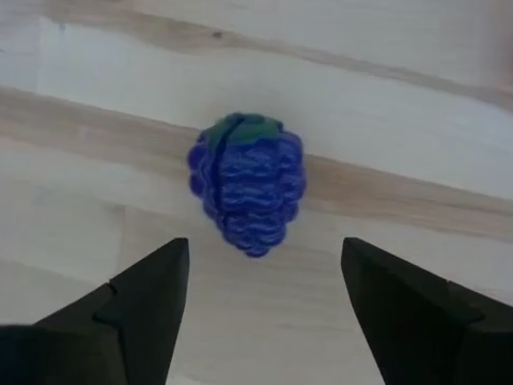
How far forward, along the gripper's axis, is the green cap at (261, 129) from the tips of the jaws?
roughly 38mm
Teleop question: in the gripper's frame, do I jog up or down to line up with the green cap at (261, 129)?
up
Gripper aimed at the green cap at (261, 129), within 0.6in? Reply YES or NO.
NO
